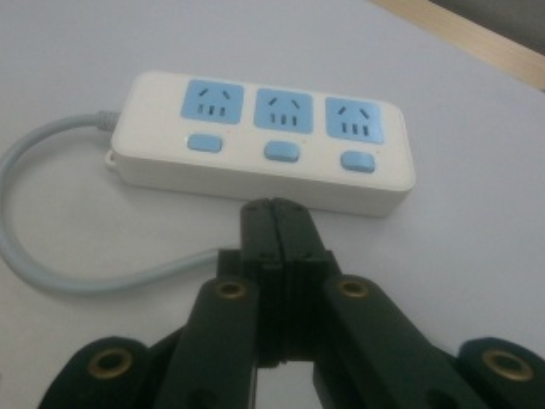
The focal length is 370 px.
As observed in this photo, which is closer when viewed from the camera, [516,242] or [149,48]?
[516,242]

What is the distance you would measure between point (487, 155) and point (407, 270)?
11.8 centimetres

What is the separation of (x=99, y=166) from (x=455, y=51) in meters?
0.310

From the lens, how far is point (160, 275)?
17.6 cm

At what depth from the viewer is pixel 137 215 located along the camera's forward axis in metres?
0.202

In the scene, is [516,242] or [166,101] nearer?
[166,101]

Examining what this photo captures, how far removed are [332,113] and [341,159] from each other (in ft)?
0.120

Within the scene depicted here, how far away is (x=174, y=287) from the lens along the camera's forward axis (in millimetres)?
184

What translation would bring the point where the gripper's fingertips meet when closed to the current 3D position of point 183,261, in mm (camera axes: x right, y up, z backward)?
(-43, -22, -68)

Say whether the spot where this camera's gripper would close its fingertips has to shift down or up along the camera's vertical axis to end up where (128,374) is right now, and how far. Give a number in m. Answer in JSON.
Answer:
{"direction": "down", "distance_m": 0.019}

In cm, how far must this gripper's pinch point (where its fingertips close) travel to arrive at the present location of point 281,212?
0.7

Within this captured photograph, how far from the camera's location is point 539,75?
35.9 cm

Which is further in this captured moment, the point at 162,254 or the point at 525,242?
the point at 525,242

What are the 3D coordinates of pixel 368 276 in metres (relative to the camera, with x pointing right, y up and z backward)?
(0.051, -0.039, -0.205)

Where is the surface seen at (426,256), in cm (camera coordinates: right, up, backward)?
(8.6, -2.9, -21.8)

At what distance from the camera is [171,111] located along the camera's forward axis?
0.208 metres

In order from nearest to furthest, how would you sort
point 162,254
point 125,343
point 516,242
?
1. point 125,343
2. point 162,254
3. point 516,242

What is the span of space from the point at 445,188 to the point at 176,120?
0.572 feet

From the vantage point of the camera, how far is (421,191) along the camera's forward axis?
243mm

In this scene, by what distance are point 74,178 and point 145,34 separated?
0.479 feet

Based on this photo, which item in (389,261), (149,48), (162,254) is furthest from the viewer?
(149,48)

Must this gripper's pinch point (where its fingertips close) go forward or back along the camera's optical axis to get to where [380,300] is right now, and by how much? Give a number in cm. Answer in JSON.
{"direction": "back", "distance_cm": 4.1}

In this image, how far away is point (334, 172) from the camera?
7.97 inches

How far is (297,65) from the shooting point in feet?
0.968

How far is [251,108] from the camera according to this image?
0.219 meters

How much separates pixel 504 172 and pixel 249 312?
0.257m

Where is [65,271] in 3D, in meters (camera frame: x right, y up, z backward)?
(-0.105, -0.034, -0.178)
